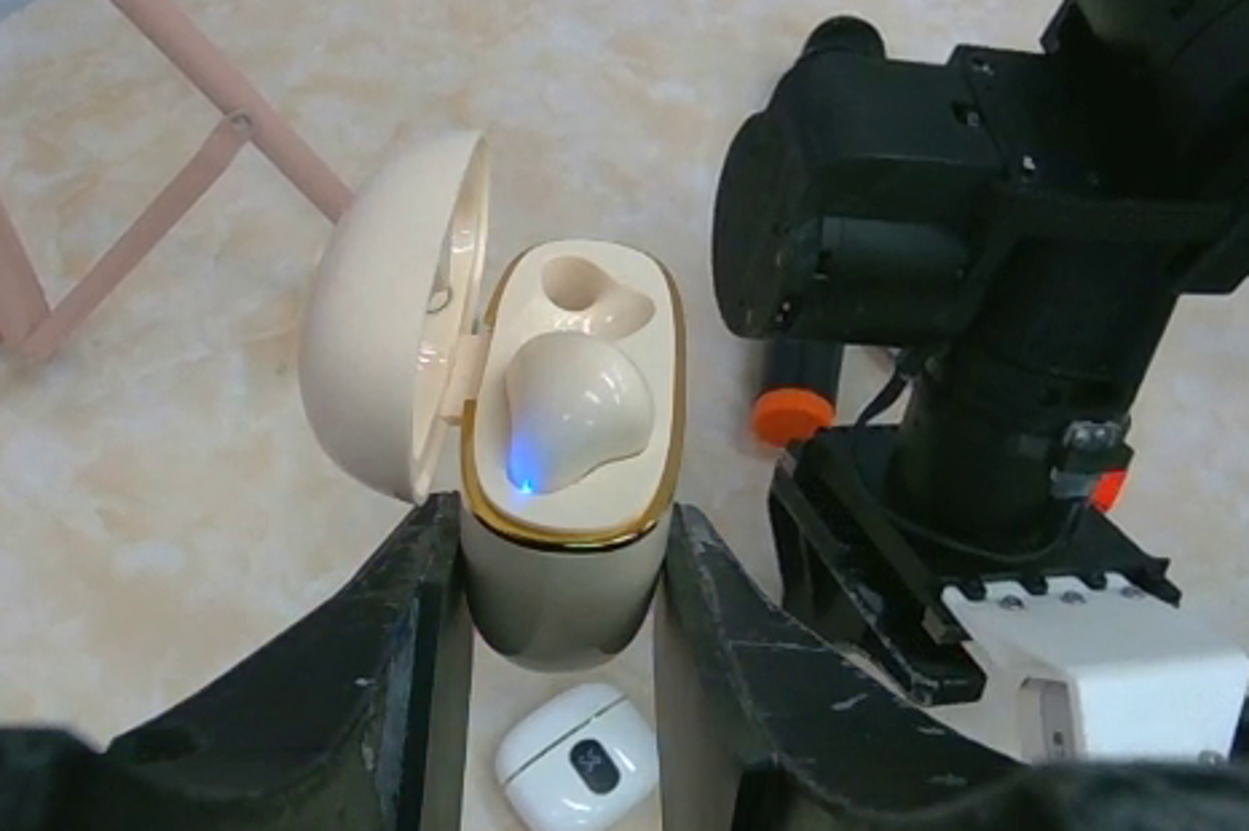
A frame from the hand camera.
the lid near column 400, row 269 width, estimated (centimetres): 1.7
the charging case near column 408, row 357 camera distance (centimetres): 10.8
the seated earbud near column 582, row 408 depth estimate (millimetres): 112
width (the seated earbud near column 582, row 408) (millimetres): 14
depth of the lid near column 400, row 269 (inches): 4.4
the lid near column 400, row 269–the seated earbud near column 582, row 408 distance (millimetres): 22
